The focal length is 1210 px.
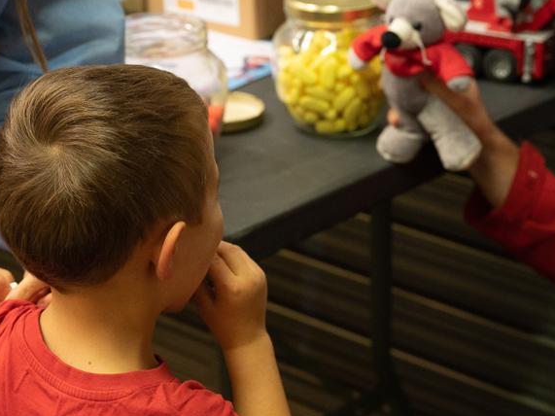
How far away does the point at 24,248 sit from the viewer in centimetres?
92

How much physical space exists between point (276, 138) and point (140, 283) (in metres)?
0.68

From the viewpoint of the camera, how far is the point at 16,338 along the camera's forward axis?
39.4 inches

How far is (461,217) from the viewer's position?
212cm

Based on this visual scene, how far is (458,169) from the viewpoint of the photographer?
151cm

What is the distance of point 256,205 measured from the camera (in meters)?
1.39

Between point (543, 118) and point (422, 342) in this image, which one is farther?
point (422, 342)

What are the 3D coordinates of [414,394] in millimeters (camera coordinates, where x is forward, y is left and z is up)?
(2359, -269, -365)

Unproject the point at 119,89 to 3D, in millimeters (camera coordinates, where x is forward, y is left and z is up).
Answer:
(905, 118, 88)

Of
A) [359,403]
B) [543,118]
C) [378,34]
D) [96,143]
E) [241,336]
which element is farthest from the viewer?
[359,403]

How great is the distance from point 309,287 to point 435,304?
28cm

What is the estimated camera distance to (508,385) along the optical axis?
221 cm

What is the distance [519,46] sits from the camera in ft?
5.72

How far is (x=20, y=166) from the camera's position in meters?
0.90

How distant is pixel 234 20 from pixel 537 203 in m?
0.69

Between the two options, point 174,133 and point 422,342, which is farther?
point 422,342

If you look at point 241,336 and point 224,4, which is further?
point 224,4

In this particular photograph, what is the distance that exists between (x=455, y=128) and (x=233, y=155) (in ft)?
0.93

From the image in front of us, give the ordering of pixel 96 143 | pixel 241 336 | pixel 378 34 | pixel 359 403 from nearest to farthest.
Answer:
pixel 96 143 < pixel 241 336 < pixel 378 34 < pixel 359 403

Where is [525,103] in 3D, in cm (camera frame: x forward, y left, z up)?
(170, -35, 15)

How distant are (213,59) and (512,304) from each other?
82 cm

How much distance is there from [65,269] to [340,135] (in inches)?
29.0

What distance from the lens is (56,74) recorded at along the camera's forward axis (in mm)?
950
